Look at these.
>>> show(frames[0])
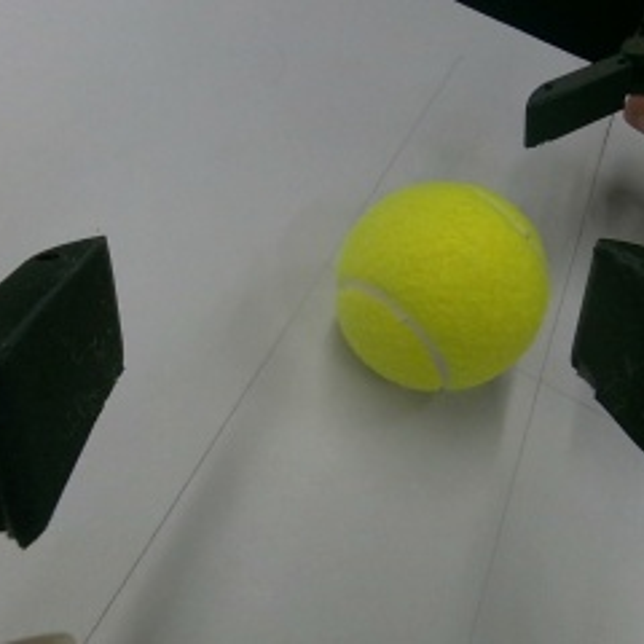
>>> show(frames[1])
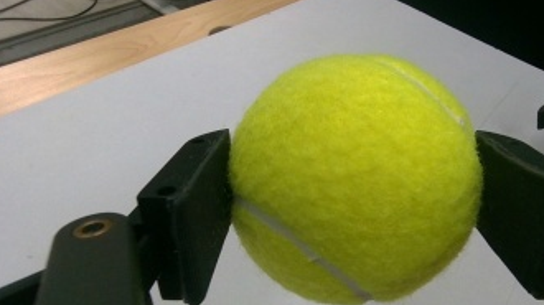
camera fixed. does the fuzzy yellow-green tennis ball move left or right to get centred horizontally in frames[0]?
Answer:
left
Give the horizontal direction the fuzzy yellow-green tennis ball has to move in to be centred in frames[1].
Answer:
left
